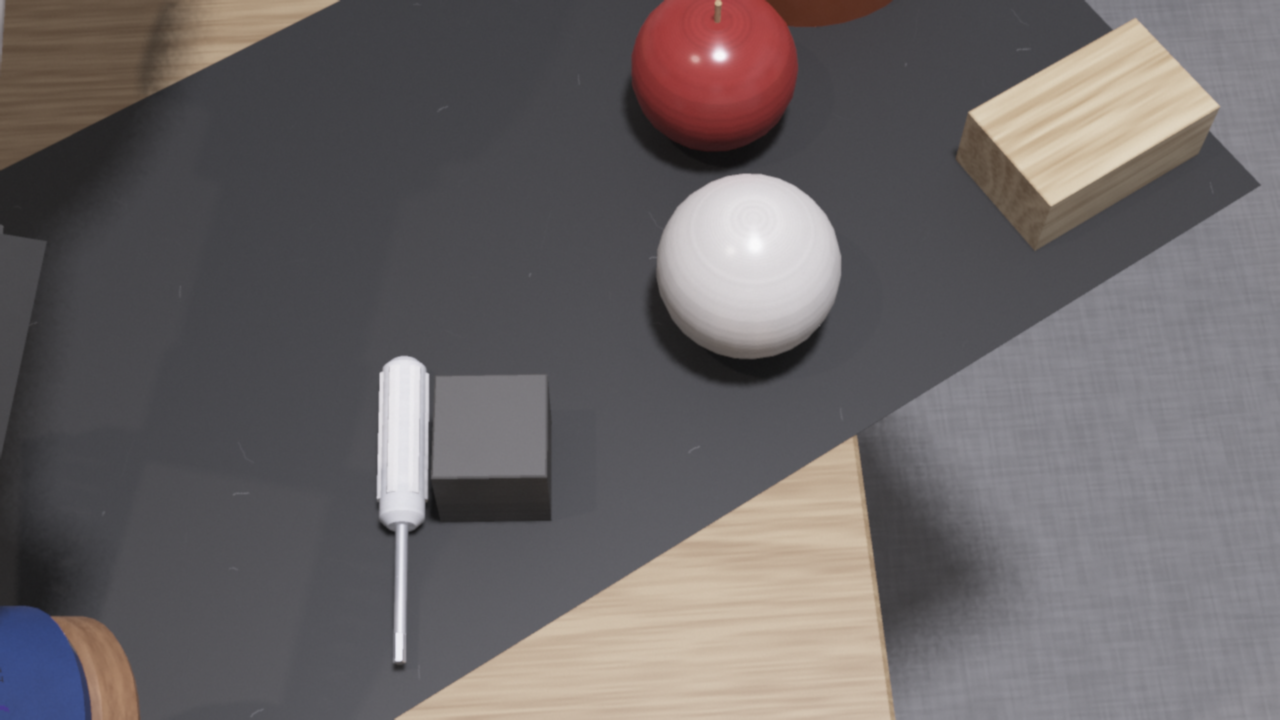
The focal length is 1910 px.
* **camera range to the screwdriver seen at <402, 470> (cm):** 67.1
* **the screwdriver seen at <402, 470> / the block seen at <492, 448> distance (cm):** 4.0
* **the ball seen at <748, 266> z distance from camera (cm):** 65.7
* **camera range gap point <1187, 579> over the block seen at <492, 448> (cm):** 68.7
